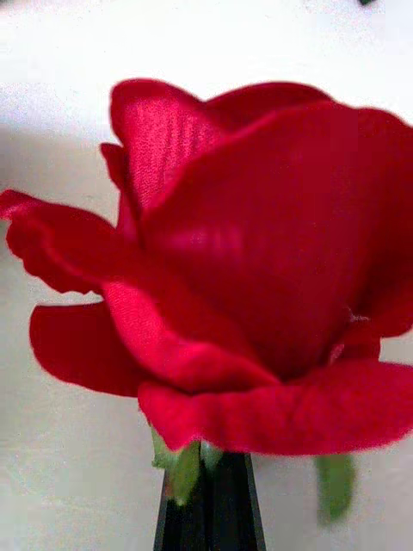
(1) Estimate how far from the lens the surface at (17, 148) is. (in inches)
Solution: 5.0
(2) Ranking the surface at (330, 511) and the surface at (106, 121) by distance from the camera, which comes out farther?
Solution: surface at (106, 121)
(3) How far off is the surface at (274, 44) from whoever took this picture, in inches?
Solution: 5.0
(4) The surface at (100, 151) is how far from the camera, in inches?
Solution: 4.9
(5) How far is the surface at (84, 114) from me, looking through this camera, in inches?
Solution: 5.0
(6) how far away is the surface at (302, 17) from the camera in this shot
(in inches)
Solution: 5.0
